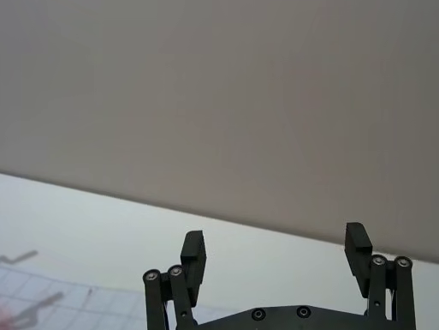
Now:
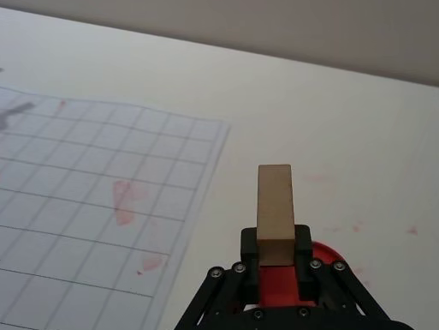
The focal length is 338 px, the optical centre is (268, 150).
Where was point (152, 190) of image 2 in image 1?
out of view
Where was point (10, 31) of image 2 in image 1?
[50, 211]
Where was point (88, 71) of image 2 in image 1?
[116, 255]
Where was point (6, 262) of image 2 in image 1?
out of view
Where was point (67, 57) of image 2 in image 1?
[97, 240]
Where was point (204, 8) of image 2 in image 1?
[221, 188]
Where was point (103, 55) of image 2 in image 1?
[129, 236]
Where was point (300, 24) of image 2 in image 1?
[305, 205]
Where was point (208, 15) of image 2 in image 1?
[224, 194]
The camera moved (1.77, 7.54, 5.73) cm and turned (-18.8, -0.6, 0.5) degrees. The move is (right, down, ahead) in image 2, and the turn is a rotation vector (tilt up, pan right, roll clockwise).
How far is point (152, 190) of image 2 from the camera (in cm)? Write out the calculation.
In image 1: out of view, so can't triangulate
Depth by eye ≈ 27.0 cm
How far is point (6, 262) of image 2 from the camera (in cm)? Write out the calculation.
In image 1: out of view, so can't triangulate
Depth by eye ≈ 23.0 cm
